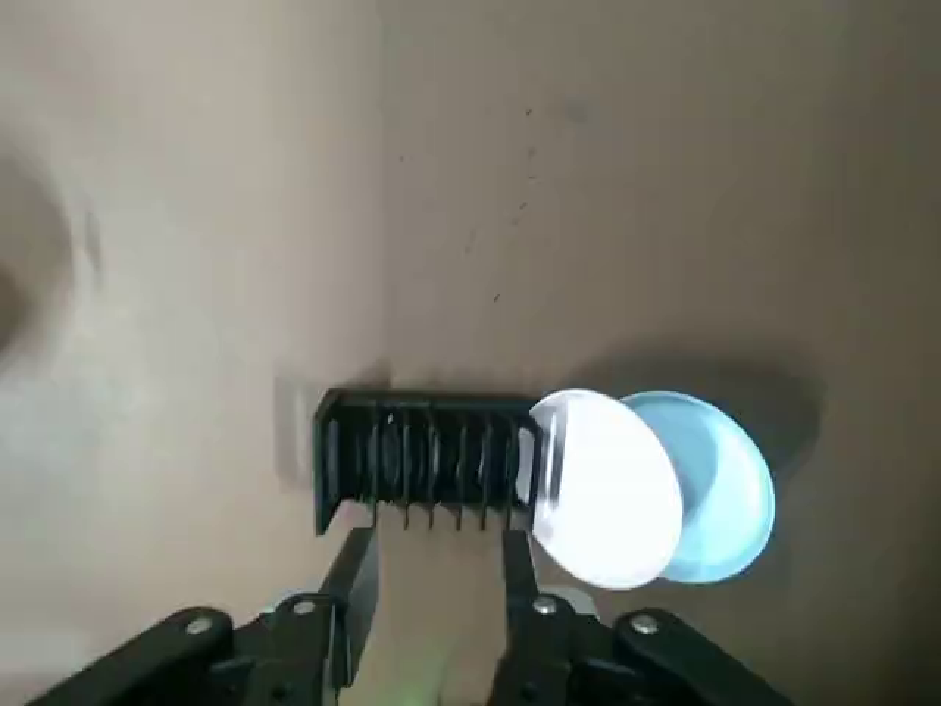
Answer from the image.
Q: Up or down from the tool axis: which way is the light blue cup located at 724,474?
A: down
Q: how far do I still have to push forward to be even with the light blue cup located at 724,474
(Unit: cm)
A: around 35.7 centimeters
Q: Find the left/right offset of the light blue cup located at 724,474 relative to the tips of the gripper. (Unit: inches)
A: 9.4 inches to the right
